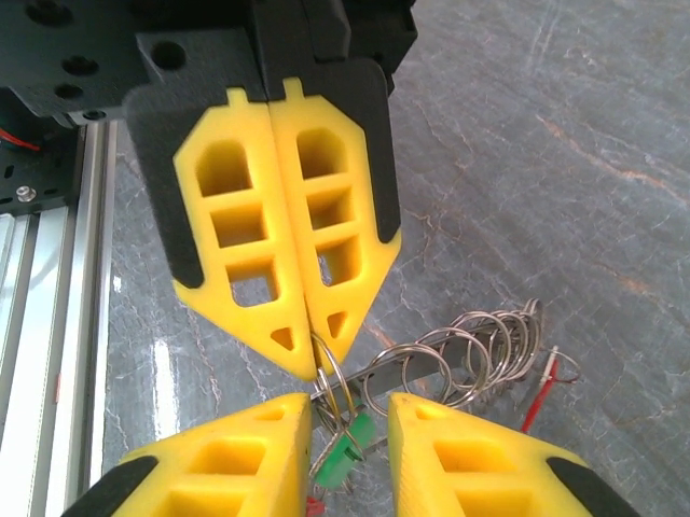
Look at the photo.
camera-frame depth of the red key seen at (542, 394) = 9.8 in.
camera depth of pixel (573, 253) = 12.1 in.
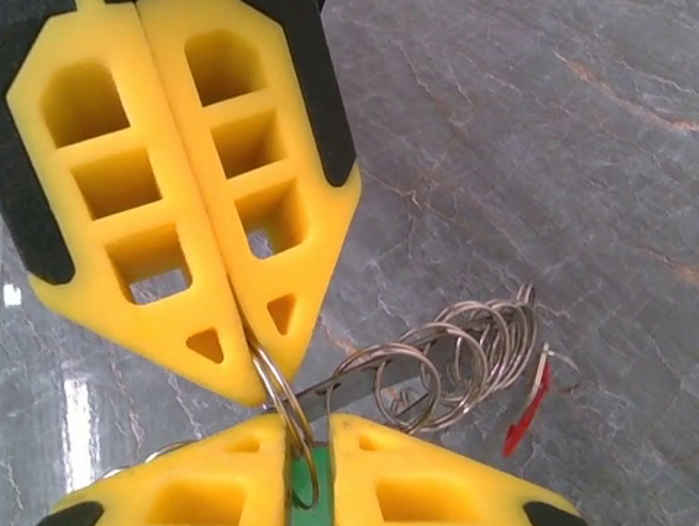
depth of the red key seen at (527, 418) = 10.4 in.
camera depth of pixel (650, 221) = 12.8 in.
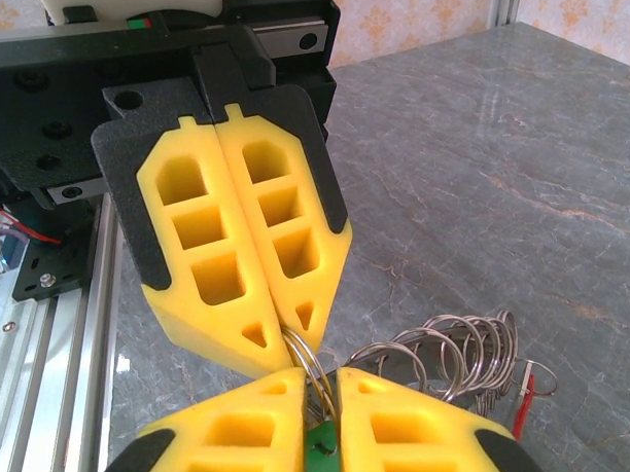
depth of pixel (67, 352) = 13.4 in.
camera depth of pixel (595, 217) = 14.2 in.
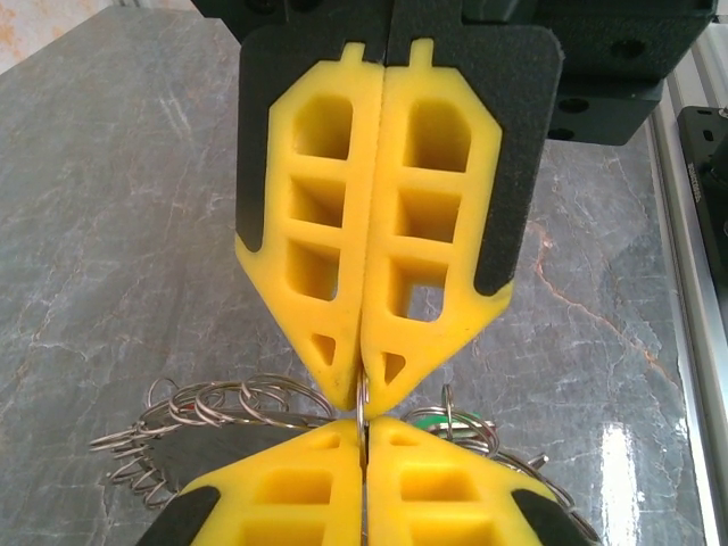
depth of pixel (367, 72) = 2.8 in.
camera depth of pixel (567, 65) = 3.7 in.
